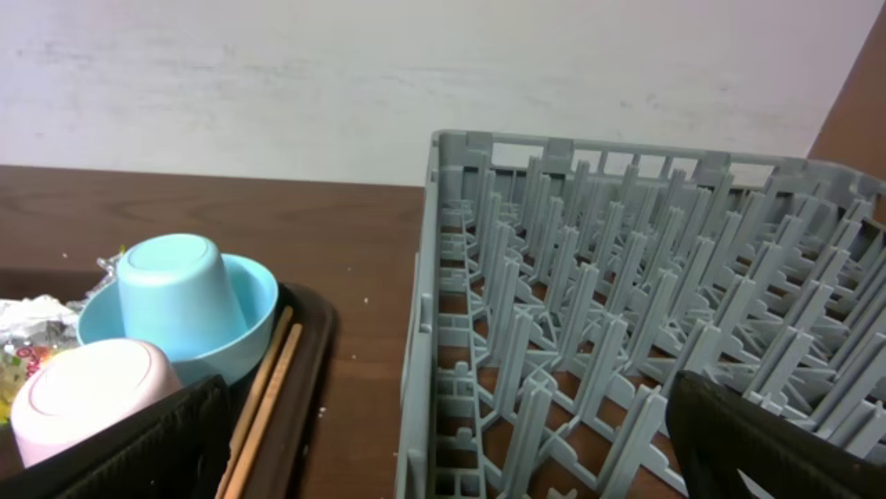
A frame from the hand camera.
Sideways, where's the light blue bowl at (229, 361) compared to the fingertips? Use cm. Just the number. Positive means left.
12.8

Sideways, where's the pale blue cup at (183, 316) compared to the fingertips? Use cm. Just the number. Use signs: + is left.
15.1

What's the distance from my viewpoint to the light blue bowl at (229, 361)? Use cm. Just the number.
27.2

how much further does the gripper need to advance to be level with the pale blue cup at (183, 316)
Use cm. Just the number.
14.9

